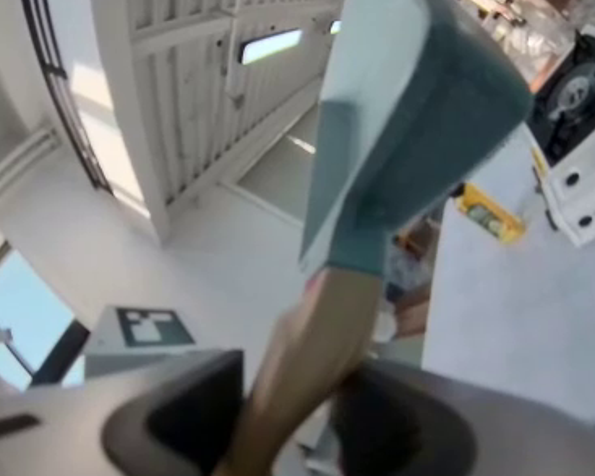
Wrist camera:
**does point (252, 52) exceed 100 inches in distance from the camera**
no

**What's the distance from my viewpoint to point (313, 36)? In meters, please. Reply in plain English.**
The camera is separated from point (313, 36) by 3.697 meters.

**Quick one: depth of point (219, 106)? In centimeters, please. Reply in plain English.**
Point (219, 106) sits 255.9 centimeters from the camera.

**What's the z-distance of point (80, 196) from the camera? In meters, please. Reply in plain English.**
From where the picture was taken, point (80, 196) is about 2.527 meters away.

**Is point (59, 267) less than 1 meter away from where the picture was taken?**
no

